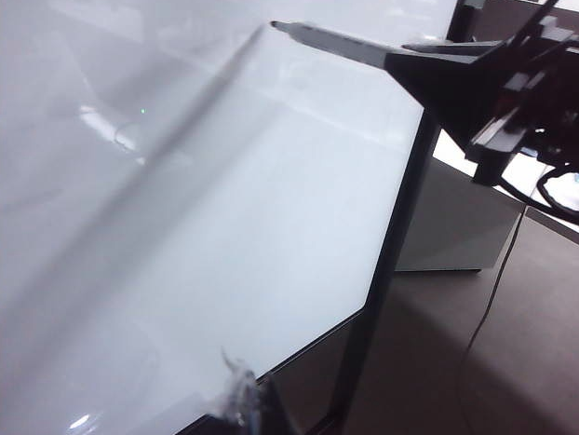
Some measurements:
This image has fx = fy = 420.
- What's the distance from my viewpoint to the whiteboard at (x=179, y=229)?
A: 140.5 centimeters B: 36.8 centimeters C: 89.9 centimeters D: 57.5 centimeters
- B
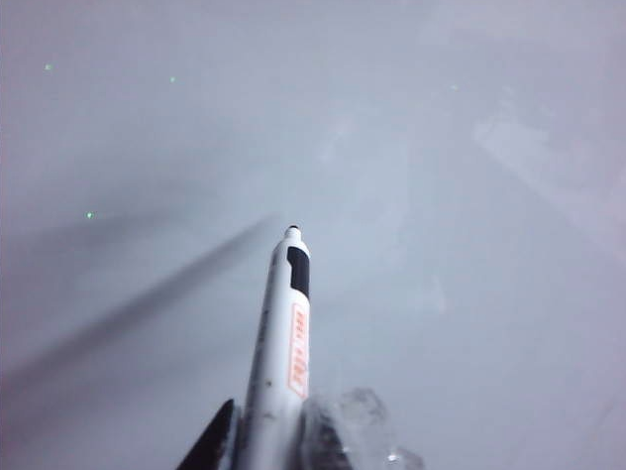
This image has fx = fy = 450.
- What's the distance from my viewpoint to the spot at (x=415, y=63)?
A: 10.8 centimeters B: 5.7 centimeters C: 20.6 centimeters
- C
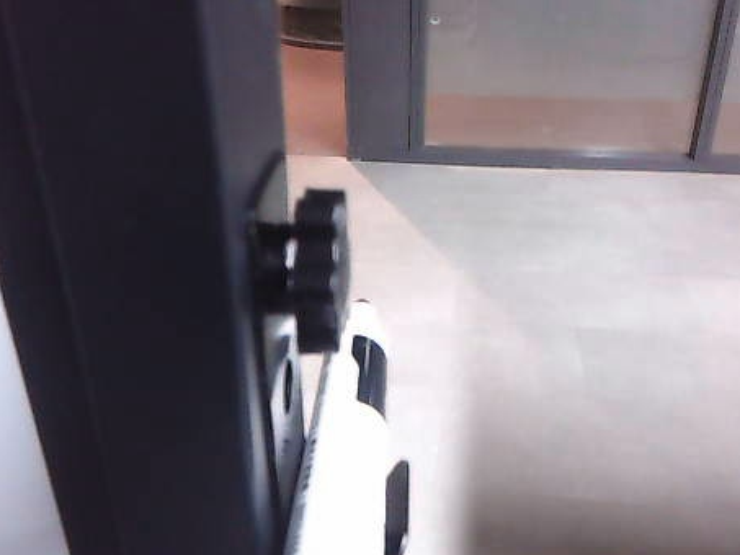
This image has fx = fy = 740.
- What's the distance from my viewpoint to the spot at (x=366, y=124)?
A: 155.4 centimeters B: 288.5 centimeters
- B
